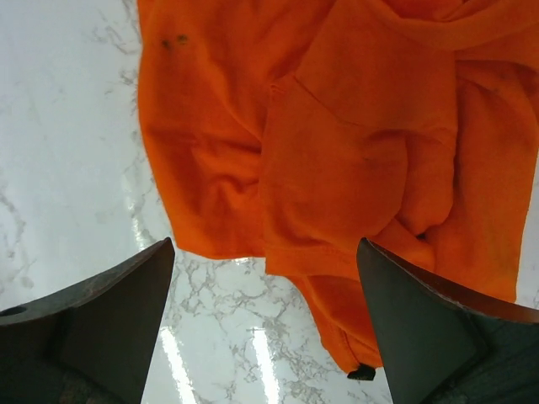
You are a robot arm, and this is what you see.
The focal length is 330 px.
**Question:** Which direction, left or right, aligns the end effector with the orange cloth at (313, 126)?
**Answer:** right

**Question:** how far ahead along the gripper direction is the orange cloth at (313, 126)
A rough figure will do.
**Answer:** 7 centimetres

